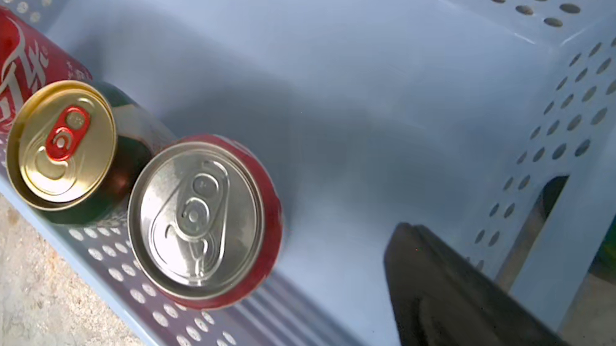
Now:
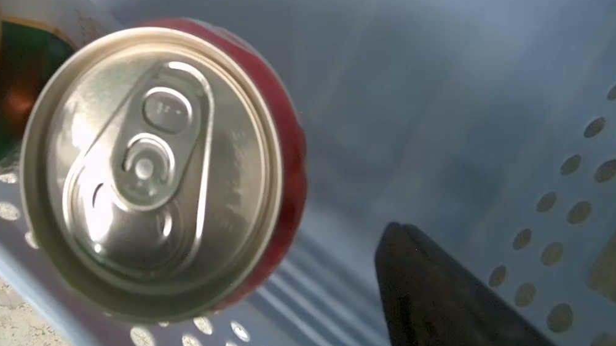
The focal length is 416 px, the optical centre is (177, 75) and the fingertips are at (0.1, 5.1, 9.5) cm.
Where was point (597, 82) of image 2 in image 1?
[499, 178]
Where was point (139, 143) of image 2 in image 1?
[191, 202]
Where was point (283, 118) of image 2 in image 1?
[266, 193]
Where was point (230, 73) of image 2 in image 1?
[238, 167]
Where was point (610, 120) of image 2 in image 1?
[501, 205]
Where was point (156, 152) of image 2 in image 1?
[199, 207]
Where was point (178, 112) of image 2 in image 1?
[211, 186]
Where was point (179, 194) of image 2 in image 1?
[211, 230]
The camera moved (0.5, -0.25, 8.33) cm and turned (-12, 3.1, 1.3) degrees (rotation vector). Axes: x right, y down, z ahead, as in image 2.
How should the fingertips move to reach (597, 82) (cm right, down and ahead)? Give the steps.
In image 1: (499, 178)
Lens distortion: small
With the camera's turn undone = (499, 178) rotated by (12, -3.1, -1.3) degrees = (458, 80)
Shift in x = 458 - 597 = -139 px
Pixels from centre = 458 - 177 = 281 px
Depth = (focal length * move right - pixels from centre * move ahead) / shift = (416 * 0.5 - 281 * 8.33) / (-139) = (208 - 2340.73) / (-139) = -2132.73 / (-139) = 15.3 cm
Right of the camera = (x - centre x) * depth / focal length = (597 - 177) * 15.3 / 416 = 15.4 cm
Down from the camera = (y - centre y) * depth / focal length = (82 - 75) * 15.3 / 416 = 0.3 cm
Offset = (right, down, depth) - fingertips = (15.4, 0.3, 15.3) - (0.1, 5.1, 9.5) = (15.3, -4.8, 5.8) cm
Is that point where the fingertips would close? no
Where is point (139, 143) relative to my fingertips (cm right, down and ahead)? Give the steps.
In image 1: (191, 202)
Lens distortion: small, but non-square pixels can throw off triangulation
Depth ≈ 9.1 cm
Right of the camera = (x - centre x) * depth / focal length = (139 - 177) * 9.1 / 416 = -0.8 cm
Down from the camera = (y - centre y) * depth / focal length = (143 - 75) * 9.1 / 416 = 1.5 cm
Offset = (right, down, depth) - fingertips = (-0.8, 1.5, 9.1) - (0.1, 5.1, 9.5) = (-0.9, -3.6, -0.4) cm
Is that point where the fingertips would close? no
